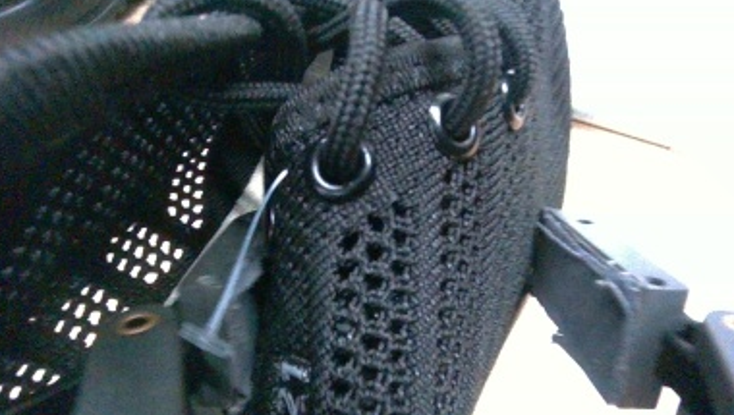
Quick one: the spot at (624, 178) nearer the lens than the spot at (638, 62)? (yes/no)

yes

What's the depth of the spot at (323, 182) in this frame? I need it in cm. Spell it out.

six centimetres

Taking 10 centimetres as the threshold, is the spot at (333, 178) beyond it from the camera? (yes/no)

no

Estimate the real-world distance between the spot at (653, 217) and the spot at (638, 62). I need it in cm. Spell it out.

seven centimetres

